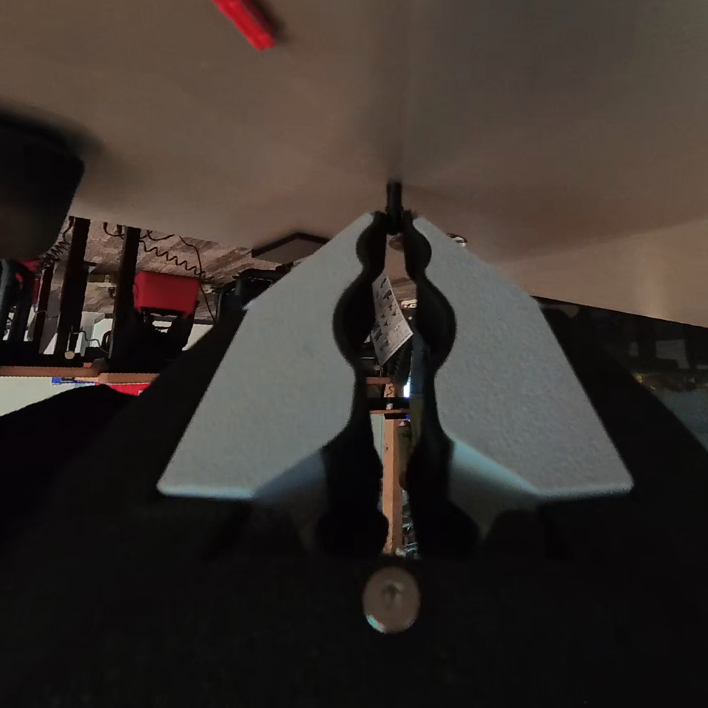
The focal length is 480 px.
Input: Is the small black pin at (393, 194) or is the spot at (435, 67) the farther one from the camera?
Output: The small black pin at (393, 194).
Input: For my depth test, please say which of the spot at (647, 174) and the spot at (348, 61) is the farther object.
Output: The spot at (647, 174).
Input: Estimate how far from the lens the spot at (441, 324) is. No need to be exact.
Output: 97 millimeters.
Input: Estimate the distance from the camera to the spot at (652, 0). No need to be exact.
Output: 66 millimeters.
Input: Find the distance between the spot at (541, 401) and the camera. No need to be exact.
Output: 76 millimeters.
